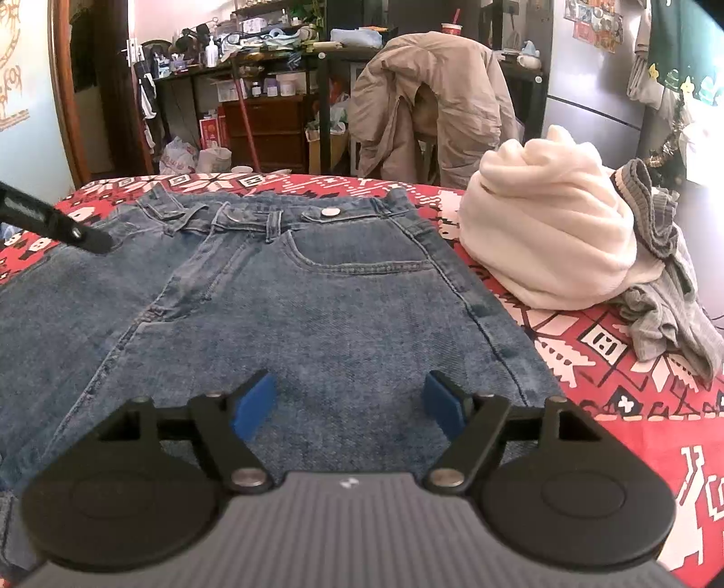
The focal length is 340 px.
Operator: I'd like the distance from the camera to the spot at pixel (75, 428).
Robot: 0.127 meters
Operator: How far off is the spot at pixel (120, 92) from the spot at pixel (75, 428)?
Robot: 2.773 meters
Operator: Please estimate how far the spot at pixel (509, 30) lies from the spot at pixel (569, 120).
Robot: 0.738 meters
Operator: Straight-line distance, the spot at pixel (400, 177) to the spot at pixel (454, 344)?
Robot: 0.991 meters
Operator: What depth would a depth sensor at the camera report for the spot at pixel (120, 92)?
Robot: 1.741 meters
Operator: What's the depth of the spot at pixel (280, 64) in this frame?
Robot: 1.396 meters
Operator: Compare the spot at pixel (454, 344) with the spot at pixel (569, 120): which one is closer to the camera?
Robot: the spot at pixel (454, 344)
